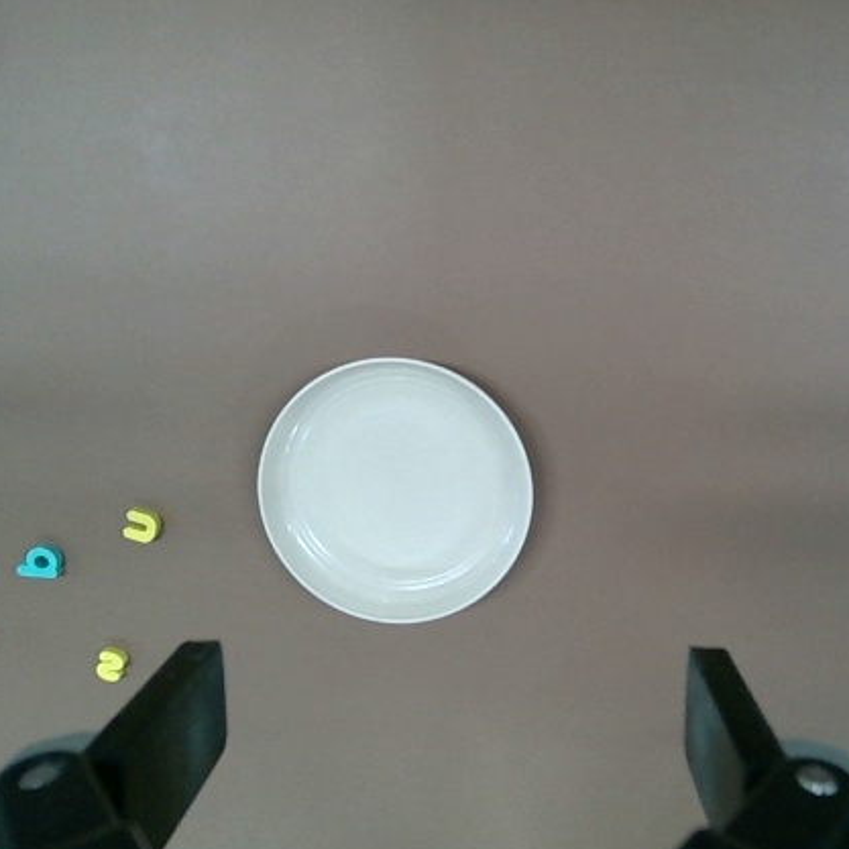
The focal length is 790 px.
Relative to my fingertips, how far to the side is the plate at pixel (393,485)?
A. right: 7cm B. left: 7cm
B.
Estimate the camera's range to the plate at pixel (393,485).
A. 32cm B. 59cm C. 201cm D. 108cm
B.
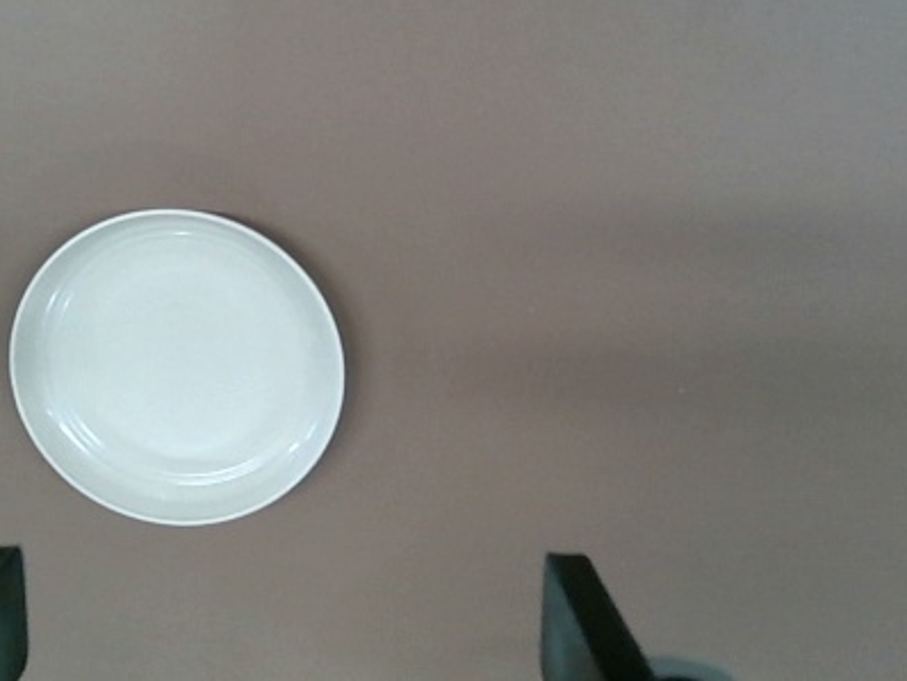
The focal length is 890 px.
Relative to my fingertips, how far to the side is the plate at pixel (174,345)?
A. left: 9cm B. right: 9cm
A.
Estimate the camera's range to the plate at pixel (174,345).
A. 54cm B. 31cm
A.
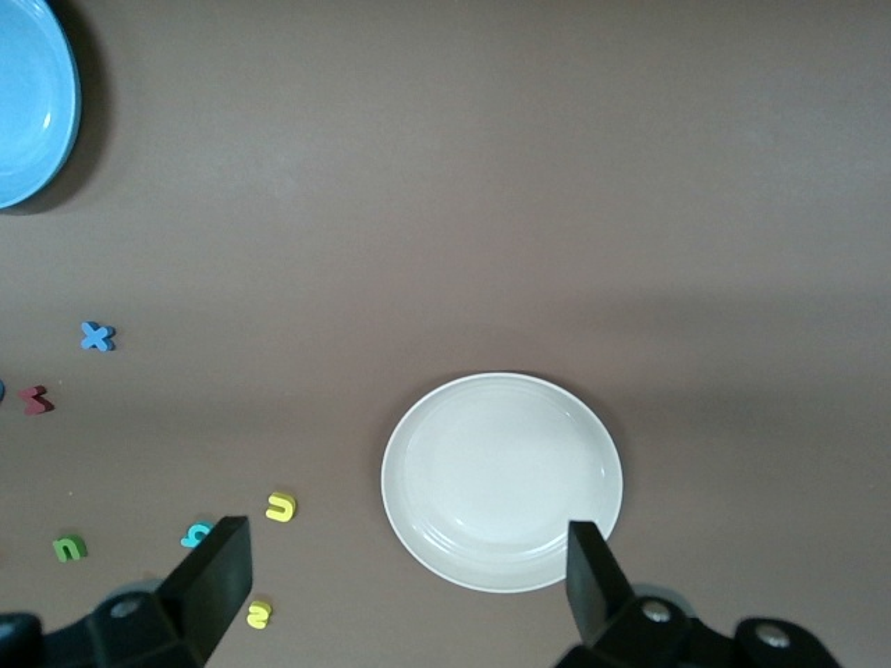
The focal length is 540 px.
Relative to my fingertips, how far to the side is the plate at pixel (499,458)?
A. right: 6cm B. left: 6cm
A.
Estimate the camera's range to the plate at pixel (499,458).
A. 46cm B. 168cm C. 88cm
A.
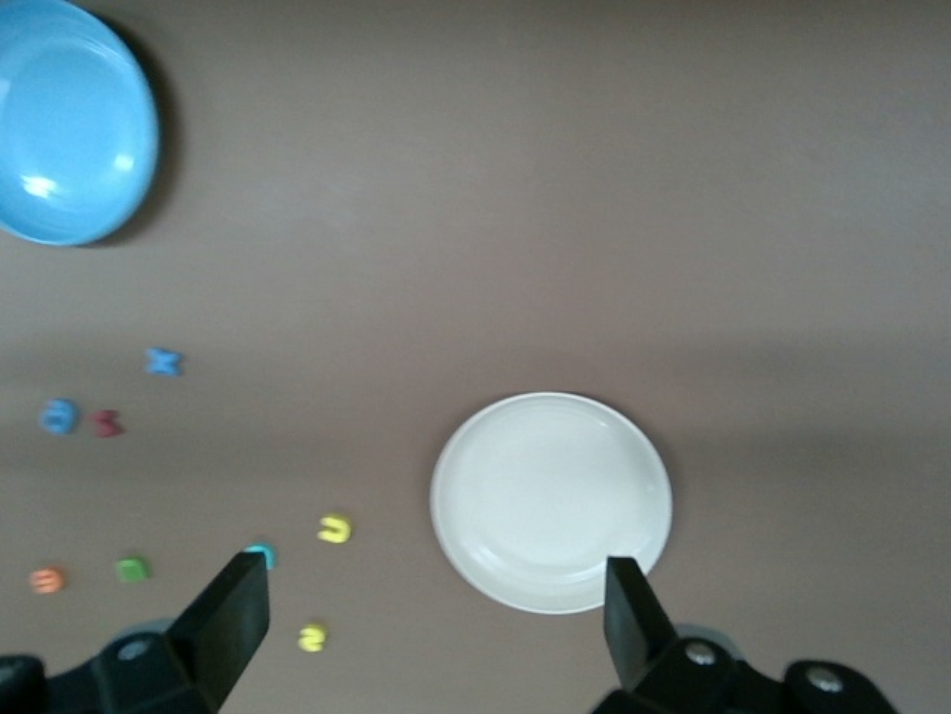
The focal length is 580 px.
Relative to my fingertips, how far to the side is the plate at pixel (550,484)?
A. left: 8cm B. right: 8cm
B.
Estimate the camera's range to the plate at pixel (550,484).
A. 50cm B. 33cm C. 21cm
A.
